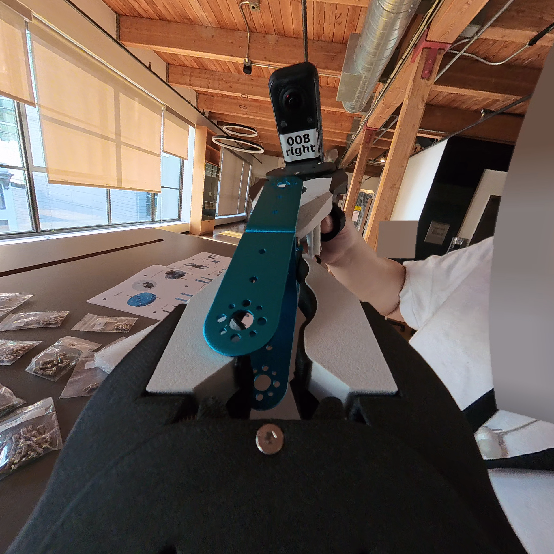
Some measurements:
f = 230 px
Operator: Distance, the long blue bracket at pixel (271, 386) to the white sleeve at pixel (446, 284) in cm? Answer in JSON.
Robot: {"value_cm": 34.0}
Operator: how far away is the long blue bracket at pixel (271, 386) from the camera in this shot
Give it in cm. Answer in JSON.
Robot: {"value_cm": 9.3}
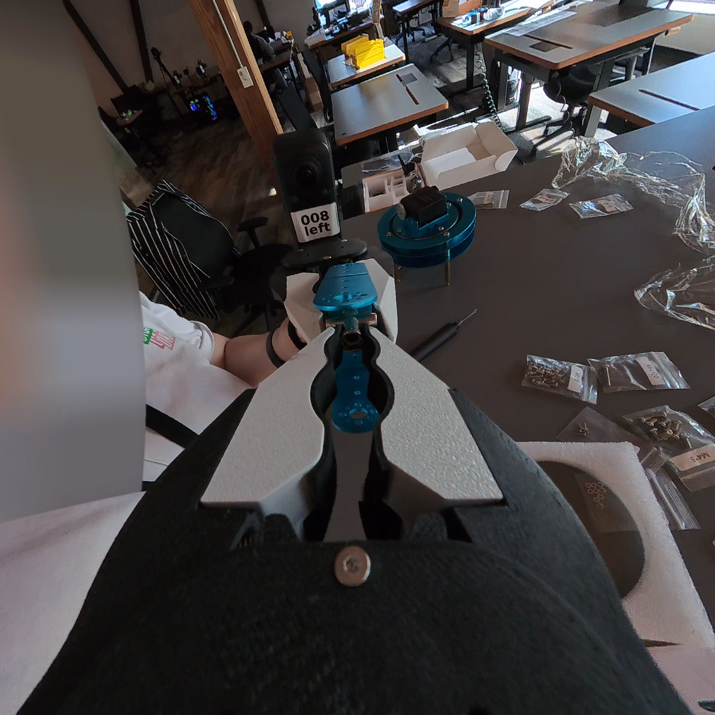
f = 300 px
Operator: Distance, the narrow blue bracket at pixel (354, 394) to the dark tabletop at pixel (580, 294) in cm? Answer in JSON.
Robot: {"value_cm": 33.2}
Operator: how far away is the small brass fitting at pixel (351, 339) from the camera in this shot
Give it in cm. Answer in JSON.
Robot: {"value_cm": 13.4}
